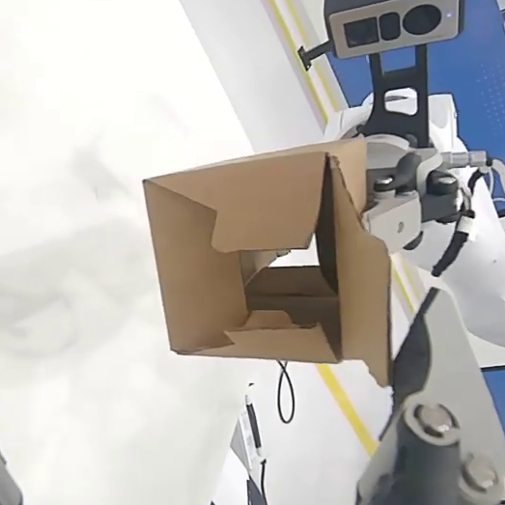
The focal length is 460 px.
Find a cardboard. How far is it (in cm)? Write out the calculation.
Location: (225, 226)
Opposite edges: (255, 156), (289, 360)
Span in the image = sqrt((289 - 255)^2 + (360 - 156)^2) = 207 px
Real span ≈ 8.2 cm
Distance from the camera = focal length * real span / span in the image = 460 * 8.2 / 207 = 18.2 cm
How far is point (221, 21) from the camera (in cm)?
216.3
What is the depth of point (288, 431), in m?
1.77
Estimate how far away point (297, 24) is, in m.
2.82
